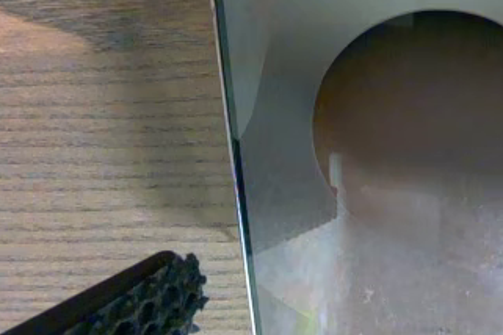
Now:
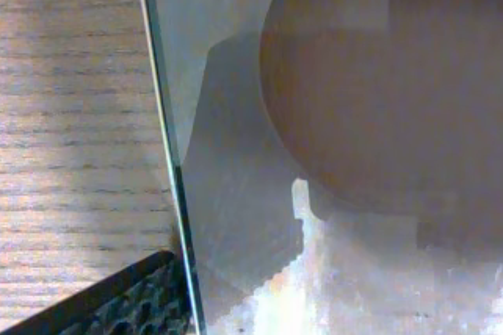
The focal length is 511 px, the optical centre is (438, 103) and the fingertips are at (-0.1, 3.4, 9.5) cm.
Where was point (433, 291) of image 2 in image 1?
[454, 309]
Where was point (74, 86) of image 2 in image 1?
[159, 141]
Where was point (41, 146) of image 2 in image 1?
[130, 189]
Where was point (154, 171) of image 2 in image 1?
[220, 209]
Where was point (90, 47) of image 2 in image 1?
[173, 110]
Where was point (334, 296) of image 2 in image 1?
[370, 314]
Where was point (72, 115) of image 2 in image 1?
[156, 164]
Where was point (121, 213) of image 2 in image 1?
[191, 243]
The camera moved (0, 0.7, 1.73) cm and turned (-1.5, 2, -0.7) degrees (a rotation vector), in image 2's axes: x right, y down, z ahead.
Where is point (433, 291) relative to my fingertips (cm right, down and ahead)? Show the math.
Match in image 1: (454, 309)
Lens distortion: small
With the camera's turn undone = (454, 309) rotated by (1.5, -2, 0.7) degrees = (434, 294)
Disparity in y = 294 - 291 = 3 px, too small to triangulate
Depth by eye: about 9.6 cm
Right of the camera = (x - centre x) * depth / focal length = (433 - 438) * 9.6 / 511 = -0.1 cm
Down from the camera = (y - centre y) * depth / focal length = (291 - 103) * 9.6 / 511 = 3.5 cm
Offset = (right, down, depth) - fingertips = (-0.1, 3.5, 9.6) - (-0.1, 3.4, 9.5) = (0.0, 0.1, 0.1) cm
Between the fingers? yes
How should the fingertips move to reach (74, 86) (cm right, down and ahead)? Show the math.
Match in image 1: (159, 141)
Lens distortion: small
With the camera's turn undone = (159, 141) rotated by (1.5, -2, 0.7) degrees = (135, 125)
Disparity in x = 135 - 74 = 61 px
Pixels from centre = 135 - 438 = -303 px
Depth = (focal length * move right - pixels from centre * move ahead) / disparity = (511 * 0 - (-303) * 1.73) / 61 = (0 - (-524.19)) / 61 = 524.19 / 61 = 8.6 cm
Right of the camera = (x - centre x) * depth / focal length = (74 - 438) * 8.6 / 511 = -6.1 cm
Down from the camera = (y - centre y) * depth / focal length = (86 - 103) * 8.6 / 511 = -0.3 cm
Offset = (right, down, depth) - fingertips = (-6.1, -0.3, 8.6) - (-0.1, 3.4, 9.5) = (-6.0, -3.7, -0.9) cm
Between the fingers? no
